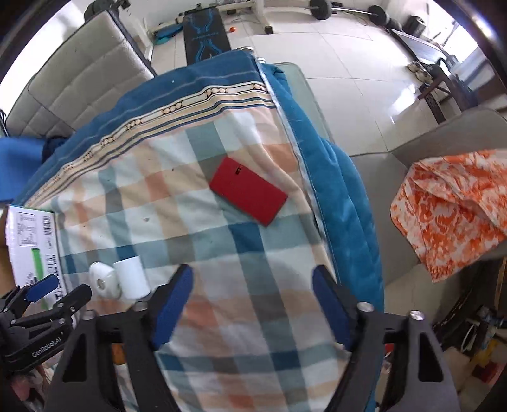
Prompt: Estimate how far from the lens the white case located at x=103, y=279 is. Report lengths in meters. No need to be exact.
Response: 0.17 m.

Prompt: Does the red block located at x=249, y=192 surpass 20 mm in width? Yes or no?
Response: Yes.

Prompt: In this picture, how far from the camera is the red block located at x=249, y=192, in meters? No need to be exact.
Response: 0.17 m.

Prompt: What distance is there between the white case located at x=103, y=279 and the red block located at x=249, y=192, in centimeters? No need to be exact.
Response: 19 cm.

